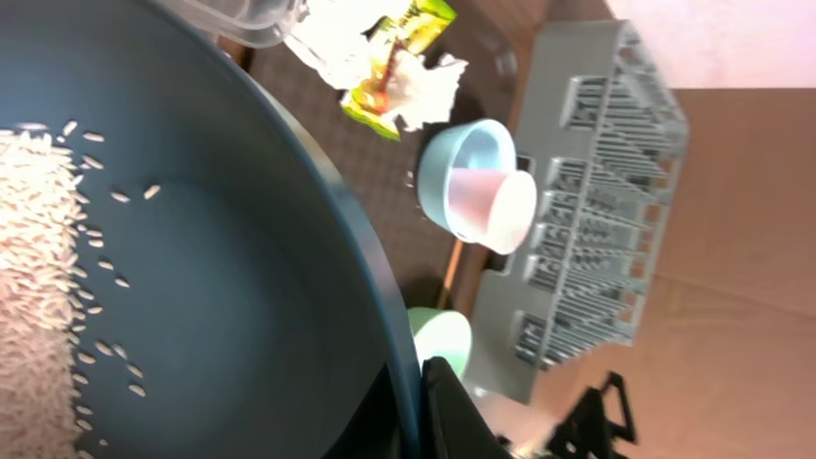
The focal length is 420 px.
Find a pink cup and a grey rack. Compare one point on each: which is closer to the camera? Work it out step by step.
Pink cup: pixel (491, 195), depth: about 35.5 cm
Grey rack: pixel (556, 295), depth: about 48.2 cm
Depths: 35.5 < 48.2
Answer: pink cup
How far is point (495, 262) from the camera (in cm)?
53.3
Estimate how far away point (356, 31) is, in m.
0.277
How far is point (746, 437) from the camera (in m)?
0.785
